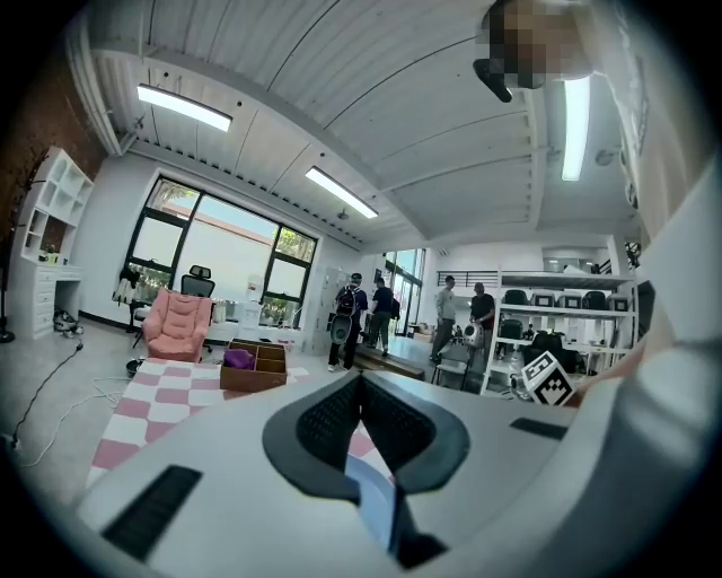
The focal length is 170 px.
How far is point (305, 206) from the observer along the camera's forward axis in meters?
3.149

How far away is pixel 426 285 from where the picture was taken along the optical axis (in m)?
5.555

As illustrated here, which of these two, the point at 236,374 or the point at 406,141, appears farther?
the point at 406,141

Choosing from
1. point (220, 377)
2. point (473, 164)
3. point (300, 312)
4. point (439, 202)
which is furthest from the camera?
point (300, 312)

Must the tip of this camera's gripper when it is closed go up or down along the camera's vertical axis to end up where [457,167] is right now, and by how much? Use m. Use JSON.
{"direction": "up", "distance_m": 1.456}

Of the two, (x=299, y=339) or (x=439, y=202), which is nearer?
(x=439, y=202)

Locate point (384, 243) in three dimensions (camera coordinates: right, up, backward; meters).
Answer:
(0.613, 1.097, -4.077)

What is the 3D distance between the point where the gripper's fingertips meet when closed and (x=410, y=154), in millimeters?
2297

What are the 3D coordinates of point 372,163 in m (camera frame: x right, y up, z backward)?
(0.175, 1.599, -1.890)

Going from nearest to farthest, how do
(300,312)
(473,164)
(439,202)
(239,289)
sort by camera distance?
(473,164) → (439,202) → (239,289) → (300,312)

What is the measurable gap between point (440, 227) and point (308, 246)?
2.939 m

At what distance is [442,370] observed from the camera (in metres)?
2.614

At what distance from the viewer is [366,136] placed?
1.496 metres

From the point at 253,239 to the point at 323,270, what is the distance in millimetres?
1568

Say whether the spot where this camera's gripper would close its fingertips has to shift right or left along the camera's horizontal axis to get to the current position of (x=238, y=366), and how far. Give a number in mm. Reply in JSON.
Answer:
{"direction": "left", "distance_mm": 353}

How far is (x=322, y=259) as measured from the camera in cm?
388.2

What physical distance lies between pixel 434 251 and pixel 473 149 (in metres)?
4.509

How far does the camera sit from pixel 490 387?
1987 millimetres

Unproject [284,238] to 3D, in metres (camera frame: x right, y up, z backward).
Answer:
(-1.630, 1.079, -3.485)

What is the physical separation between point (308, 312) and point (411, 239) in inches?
106.12

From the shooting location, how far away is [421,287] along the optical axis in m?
5.765

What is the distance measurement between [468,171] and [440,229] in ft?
4.995

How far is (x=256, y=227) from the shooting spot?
3.057 metres

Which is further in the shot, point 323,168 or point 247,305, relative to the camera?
point 247,305

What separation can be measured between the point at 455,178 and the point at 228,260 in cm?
393.7

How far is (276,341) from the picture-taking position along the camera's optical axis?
2.989 meters

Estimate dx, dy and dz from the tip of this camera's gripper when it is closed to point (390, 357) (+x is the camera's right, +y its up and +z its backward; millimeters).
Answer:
(622, -1329, -3100)
